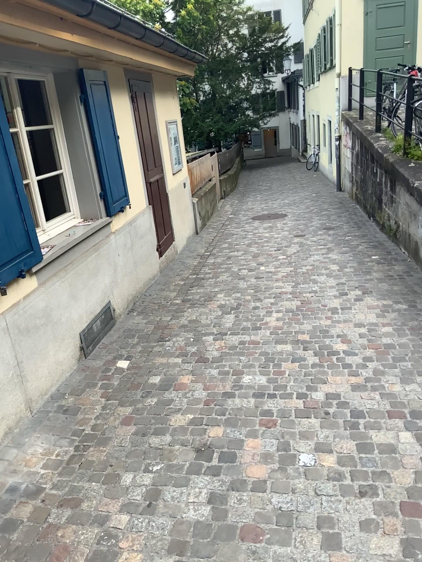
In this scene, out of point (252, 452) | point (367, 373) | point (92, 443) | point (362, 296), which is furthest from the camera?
point (362, 296)

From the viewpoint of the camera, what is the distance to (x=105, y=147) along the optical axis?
442cm

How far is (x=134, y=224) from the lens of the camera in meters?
5.00

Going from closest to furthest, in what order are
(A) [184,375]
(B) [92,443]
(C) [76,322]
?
(B) [92,443]
(A) [184,375]
(C) [76,322]

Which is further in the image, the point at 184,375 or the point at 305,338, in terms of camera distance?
the point at 305,338

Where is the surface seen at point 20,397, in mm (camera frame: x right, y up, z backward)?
(-1115, -719, -2738)

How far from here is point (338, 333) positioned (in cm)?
367

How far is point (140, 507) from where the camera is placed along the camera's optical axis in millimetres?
2109

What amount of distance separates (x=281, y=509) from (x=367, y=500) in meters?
0.37

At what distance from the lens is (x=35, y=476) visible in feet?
7.78

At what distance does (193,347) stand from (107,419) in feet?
3.51

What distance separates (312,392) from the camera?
2.88 meters

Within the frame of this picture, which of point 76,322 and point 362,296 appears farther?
point 362,296

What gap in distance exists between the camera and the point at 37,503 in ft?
7.20

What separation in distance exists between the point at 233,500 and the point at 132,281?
9.97 ft

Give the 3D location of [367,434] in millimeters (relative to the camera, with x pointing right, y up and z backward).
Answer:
(814, -830, -2422)

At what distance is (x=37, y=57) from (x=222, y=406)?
293 centimetres

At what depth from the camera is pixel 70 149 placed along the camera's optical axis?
398 centimetres

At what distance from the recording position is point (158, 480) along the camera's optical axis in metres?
2.26

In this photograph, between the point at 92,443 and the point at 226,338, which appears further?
the point at 226,338

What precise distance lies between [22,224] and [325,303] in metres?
2.72

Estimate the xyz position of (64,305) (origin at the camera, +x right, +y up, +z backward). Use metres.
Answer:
(-1.05, -0.22, -3.37)

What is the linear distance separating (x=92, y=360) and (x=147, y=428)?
3.63 ft
